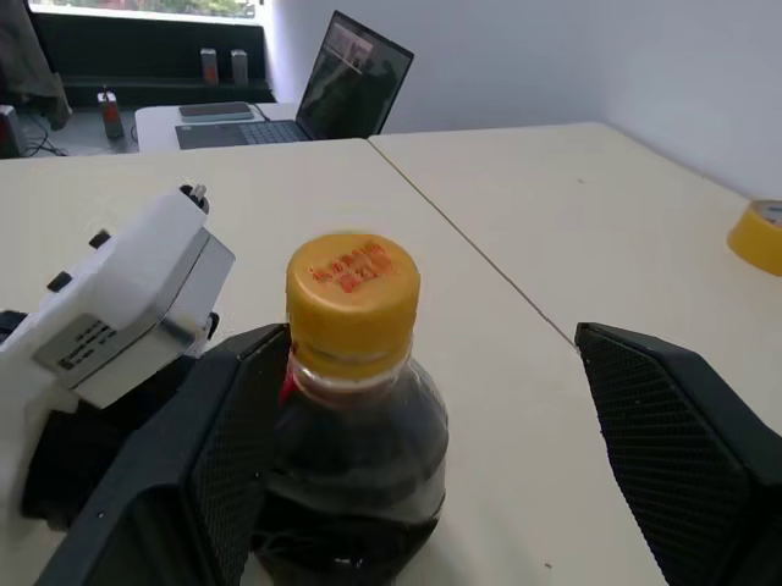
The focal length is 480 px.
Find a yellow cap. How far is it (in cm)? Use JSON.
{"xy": [354, 283], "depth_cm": 9.9}
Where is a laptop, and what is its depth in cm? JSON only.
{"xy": [359, 70], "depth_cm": 86.9}
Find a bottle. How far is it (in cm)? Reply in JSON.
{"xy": [357, 482], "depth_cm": 11.9}
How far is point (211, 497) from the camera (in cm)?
6.2
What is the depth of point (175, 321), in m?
0.106
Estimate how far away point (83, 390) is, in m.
0.112
